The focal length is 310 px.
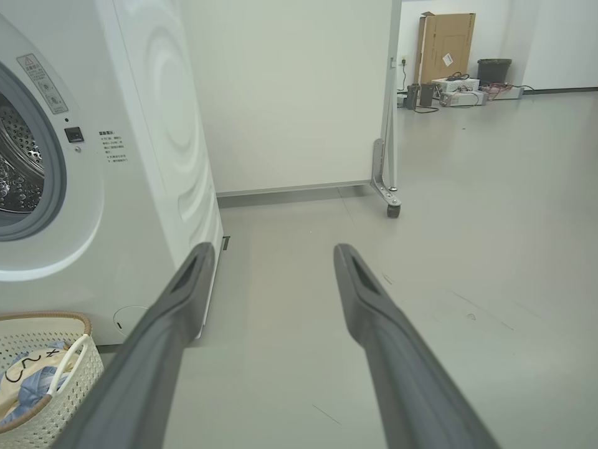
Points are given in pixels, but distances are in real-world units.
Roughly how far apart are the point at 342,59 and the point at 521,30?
2.48 meters

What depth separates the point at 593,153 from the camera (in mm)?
1469

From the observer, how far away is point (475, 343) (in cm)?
63.2

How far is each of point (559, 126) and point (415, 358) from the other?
7.756 feet

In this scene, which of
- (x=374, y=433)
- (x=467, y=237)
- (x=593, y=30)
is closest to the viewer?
(x=374, y=433)

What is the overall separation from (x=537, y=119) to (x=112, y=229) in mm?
2431

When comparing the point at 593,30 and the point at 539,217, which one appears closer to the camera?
the point at 539,217

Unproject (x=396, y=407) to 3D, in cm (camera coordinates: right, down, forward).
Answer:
(1.9, 3.7, 6.4)

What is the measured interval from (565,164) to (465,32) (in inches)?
74.64

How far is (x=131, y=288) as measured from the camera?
0.51 meters

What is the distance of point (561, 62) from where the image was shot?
8.393 ft

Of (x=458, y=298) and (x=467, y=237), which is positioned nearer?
(x=458, y=298)

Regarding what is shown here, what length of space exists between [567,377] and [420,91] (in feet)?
8.23

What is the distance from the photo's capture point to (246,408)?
0.52 meters

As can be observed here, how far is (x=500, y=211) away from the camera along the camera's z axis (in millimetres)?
1072

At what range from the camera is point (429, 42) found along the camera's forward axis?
8.757 ft

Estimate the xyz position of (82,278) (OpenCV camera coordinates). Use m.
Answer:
(-0.375, 0.094, 0.490)

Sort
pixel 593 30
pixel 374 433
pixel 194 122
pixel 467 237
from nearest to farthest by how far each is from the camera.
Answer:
1. pixel 374 433
2. pixel 194 122
3. pixel 467 237
4. pixel 593 30

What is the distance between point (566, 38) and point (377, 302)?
342.5 centimetres

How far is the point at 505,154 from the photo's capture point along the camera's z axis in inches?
59.86

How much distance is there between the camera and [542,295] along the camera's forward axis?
0.74 meters

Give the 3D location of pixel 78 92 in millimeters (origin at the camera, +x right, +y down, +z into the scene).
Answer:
(-276, -166, 348)

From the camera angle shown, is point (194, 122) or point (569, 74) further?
point (569, 74)
